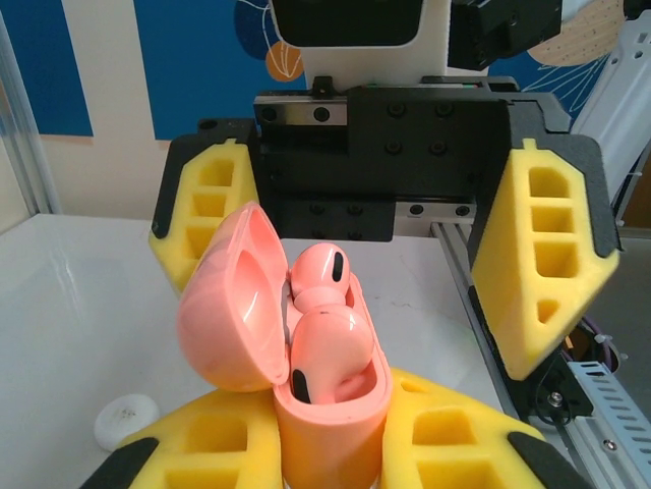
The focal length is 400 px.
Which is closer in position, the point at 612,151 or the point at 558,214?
the point at 558,214

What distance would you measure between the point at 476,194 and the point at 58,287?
549 millimetres

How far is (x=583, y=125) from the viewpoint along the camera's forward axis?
353mm

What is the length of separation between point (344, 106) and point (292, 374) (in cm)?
10.2

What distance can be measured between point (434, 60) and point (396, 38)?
35mm

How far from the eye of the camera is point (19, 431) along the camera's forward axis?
33.7cm

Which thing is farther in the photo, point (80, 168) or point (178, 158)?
point (80, 168)

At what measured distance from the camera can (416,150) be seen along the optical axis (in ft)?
0.477

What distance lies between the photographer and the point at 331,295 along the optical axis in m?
0.093

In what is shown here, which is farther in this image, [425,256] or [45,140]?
[45,140]

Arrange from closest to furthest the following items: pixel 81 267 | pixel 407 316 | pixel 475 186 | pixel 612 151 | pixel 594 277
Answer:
1. pixel 594 277
2. pixel 475 186
3. pixel 612 151
4. pixel 407 316
5. pixel 81 267

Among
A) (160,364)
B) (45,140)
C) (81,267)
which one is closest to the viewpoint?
(160,364)

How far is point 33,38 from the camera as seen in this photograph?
630 mm

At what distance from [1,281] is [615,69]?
0.730 metres

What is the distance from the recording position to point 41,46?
0.635 meters

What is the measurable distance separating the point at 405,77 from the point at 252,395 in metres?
0.121

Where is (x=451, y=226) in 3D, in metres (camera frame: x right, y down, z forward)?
(0.224, -0.028, 0.719)

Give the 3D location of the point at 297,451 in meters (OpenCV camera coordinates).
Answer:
(-0.005, 0.035, 0.067)

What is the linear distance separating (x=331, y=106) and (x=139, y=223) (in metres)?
0.632

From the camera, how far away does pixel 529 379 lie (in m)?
0.388

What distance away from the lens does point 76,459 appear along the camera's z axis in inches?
12.46

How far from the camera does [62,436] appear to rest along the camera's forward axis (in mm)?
334

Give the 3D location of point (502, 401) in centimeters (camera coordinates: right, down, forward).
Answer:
(17.0, 15.4, 38.2)
